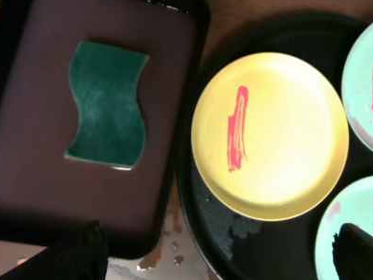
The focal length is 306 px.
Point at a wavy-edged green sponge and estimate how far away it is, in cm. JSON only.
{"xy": [108, 105], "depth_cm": 29.3}
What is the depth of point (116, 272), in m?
0.313
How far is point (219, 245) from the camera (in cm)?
33.3
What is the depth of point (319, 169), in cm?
36.1
